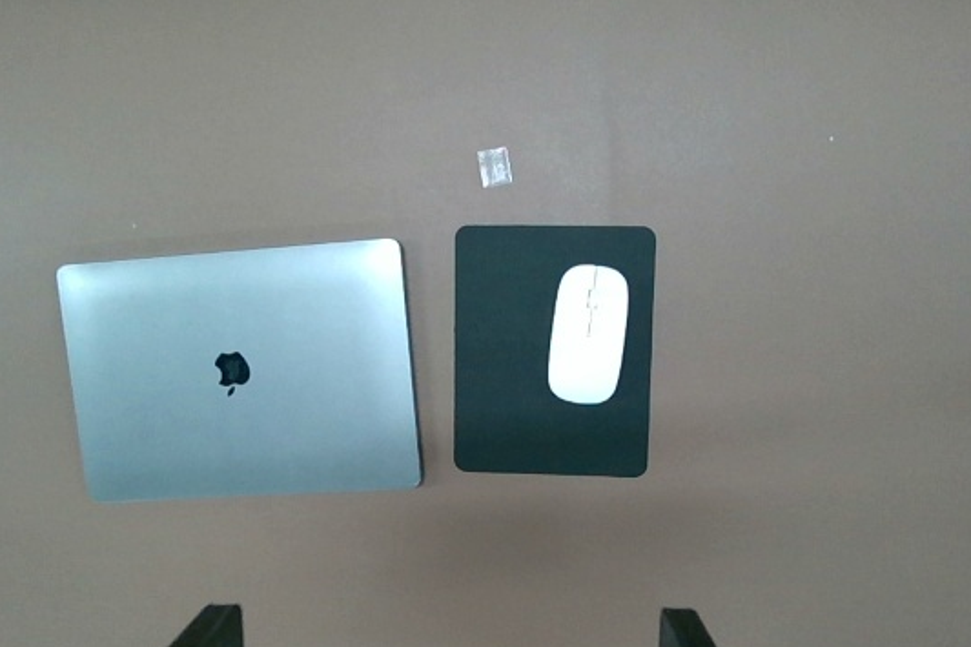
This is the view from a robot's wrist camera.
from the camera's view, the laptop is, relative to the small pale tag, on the left.
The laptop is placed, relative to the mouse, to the left in this shot.
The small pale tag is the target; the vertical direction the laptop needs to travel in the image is up.
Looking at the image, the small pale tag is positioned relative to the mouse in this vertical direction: up.
